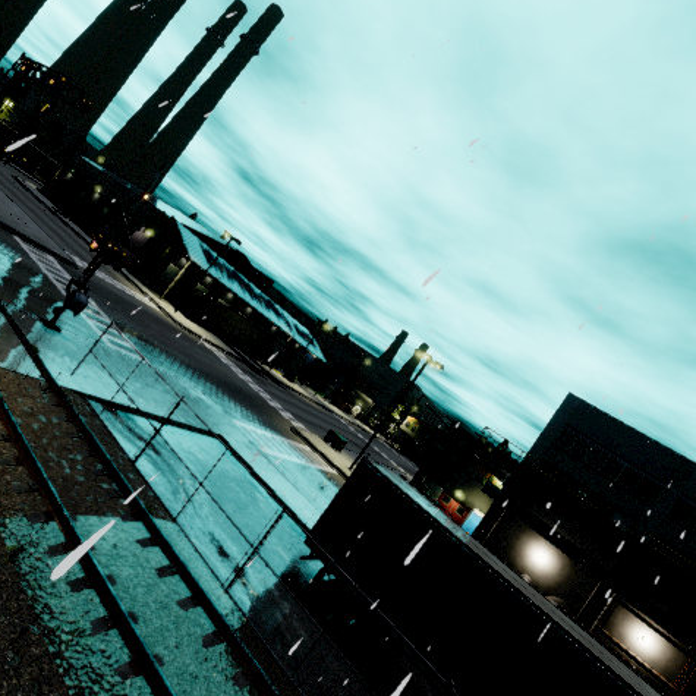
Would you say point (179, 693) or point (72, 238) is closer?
point (179, 693)

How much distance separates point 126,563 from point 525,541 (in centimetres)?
3534

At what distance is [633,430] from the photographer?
123 feet

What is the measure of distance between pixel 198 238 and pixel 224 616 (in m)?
51.8

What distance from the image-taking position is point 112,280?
3874 centimetres

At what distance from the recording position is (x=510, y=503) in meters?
37.5

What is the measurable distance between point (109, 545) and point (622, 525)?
37.1m

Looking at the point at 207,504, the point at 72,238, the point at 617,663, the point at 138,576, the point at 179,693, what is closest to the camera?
the point at 179,693

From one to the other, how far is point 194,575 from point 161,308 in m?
38.5

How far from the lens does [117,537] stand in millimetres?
8862

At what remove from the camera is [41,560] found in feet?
23.4

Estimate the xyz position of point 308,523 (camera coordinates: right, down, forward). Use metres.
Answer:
(-1.56, 6.29, 17.57)

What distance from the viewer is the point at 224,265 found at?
2306 inches

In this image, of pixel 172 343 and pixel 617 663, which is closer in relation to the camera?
pixel 617 663

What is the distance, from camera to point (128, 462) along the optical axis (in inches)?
469

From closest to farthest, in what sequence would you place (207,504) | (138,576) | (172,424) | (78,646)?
(78,646), (138,576), (207,504), (172,424)

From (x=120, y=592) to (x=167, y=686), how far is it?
1827mm

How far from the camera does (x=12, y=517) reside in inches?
292

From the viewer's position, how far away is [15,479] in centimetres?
813

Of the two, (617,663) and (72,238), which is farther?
(72,238)

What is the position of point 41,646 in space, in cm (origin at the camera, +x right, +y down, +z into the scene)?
(-395, 379, 602)

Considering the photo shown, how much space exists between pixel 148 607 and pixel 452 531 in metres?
7.47

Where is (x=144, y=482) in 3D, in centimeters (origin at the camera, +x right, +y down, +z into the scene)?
(-514, 331, 1160)
